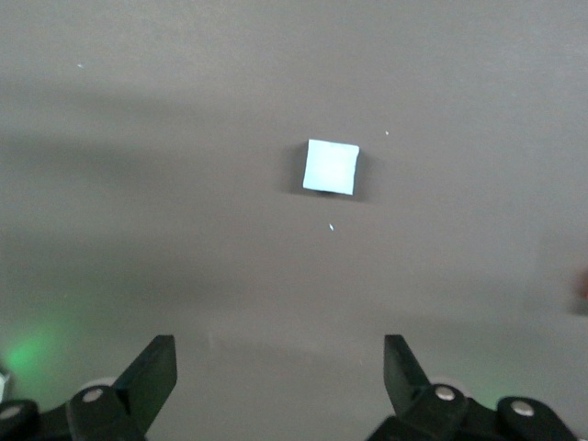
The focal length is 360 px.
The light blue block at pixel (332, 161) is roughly 6 centimetres across.
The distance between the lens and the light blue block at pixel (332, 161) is 45 centimetres.
